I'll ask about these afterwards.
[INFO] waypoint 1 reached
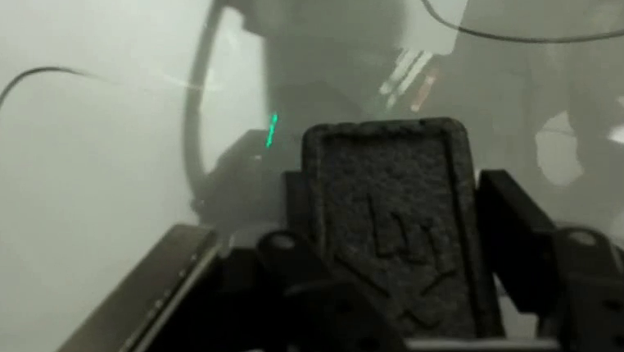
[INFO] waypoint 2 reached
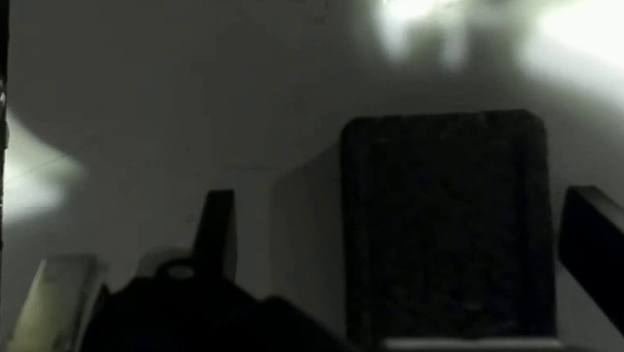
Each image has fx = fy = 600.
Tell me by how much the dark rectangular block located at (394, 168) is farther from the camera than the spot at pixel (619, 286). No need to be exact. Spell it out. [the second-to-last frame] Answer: Six centimetres
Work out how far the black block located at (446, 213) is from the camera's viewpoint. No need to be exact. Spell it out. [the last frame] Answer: Fifteen centimetres
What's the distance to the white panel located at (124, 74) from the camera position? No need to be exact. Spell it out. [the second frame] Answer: Twenty centimetres
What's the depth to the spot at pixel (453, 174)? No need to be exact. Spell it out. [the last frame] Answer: Fifteen centimetres
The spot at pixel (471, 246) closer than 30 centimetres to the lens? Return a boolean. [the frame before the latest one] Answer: True
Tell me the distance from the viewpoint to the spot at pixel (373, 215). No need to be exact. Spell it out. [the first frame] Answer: Sixteen centimetres
